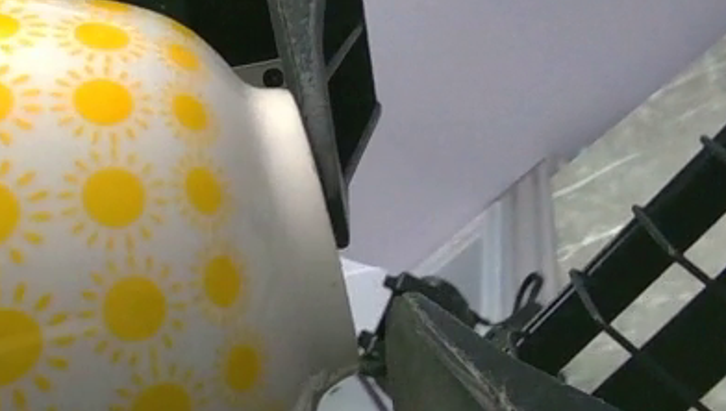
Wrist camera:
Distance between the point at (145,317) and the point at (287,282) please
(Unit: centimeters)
Approx. 2.7 cm.
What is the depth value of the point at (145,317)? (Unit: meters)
Approx. 0.101 m.
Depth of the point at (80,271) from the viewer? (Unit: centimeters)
Approx. 9.7 cm.
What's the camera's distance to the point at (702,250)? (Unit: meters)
Approx. 0.590 m.
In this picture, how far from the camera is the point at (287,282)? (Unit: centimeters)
Approx. 12.2 cm.
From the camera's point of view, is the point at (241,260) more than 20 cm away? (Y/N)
N.
